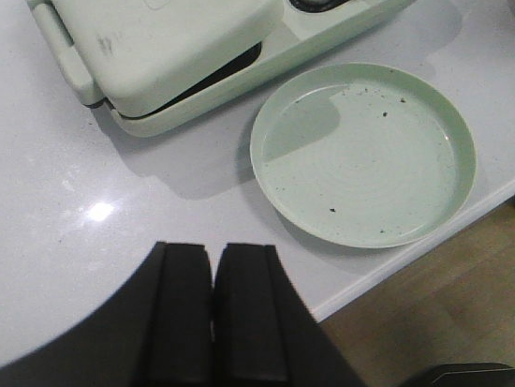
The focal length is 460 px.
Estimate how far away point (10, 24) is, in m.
0.543
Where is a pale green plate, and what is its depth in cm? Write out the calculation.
Location: (363, 153)
Edge pixels: (251, 147), (475, 164)
Size in the image = sqrt((475 - 251)**2 + (164 - 147)**2) = 225 px
Real size ~ 18.2 cm
Distance from the camera = focal length * real size / size in the image = 460 * 18.2 / 225 = 37.2 cm
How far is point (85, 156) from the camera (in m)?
0.440
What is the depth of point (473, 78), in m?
0.432
